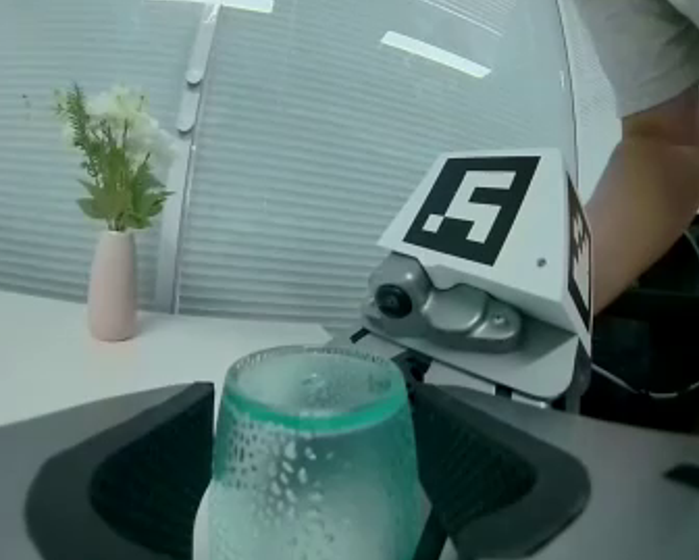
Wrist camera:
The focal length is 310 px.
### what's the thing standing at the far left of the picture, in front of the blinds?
a pink vase with flowers

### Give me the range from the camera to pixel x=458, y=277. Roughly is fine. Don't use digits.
Thirteen centimetres.

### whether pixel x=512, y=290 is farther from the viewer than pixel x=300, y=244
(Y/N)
N.

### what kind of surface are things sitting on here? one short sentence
they're on a plain white table.

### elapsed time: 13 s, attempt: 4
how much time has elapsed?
13 seconds

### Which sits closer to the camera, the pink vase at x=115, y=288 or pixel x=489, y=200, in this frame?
Pixel x=489, y=200.

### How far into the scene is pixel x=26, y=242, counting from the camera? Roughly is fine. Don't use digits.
Forty centimetres.

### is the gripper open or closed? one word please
open

